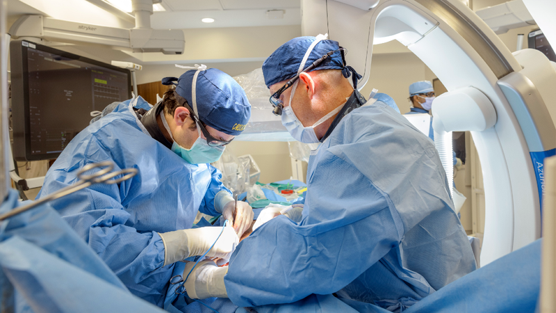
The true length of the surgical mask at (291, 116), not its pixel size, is 30 centimeters.
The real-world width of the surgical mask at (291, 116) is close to 15 centimeters.
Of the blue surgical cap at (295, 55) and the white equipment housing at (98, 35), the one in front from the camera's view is the blue surgical cap.
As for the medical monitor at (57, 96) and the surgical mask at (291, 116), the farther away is the medical monitor.
